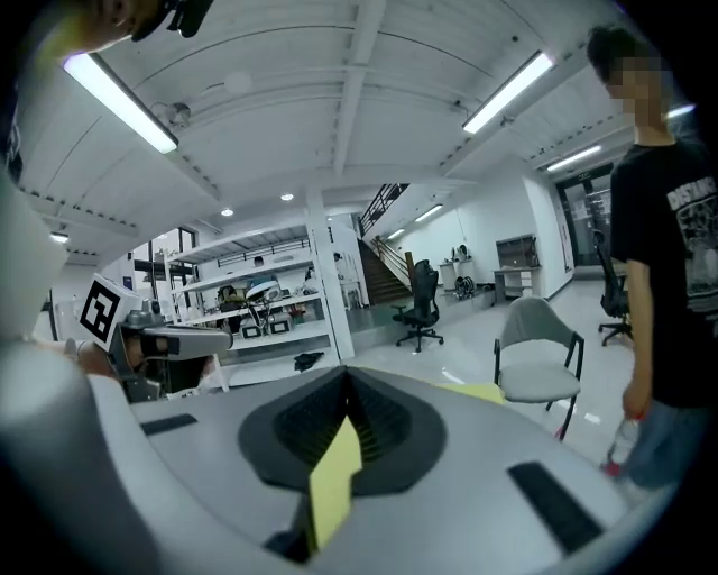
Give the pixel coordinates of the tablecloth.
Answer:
(332, 477)

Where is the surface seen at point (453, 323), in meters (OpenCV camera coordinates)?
(1.791, 0.623, 2.603)

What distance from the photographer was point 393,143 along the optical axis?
1.886 meters

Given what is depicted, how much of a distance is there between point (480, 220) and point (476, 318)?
7.444ft

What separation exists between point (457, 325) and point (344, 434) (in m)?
2.788

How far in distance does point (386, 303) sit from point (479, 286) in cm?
231.5

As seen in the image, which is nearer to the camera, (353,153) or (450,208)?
(353,153)

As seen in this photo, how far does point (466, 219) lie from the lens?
351.6 centimetres

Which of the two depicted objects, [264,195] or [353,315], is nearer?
[264,195]

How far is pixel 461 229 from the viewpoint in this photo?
3.723 m

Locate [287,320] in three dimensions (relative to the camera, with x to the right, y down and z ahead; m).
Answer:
(-0.740, 0.393, 1.938)

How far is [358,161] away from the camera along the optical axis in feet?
7.272

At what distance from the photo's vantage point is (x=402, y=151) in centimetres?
206.8

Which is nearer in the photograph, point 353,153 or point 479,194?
point 353,153

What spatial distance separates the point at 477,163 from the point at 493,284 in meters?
2.564

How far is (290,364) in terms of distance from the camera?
2014mm

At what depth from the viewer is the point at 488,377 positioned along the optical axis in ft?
3.821

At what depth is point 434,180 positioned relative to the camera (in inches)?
102.83
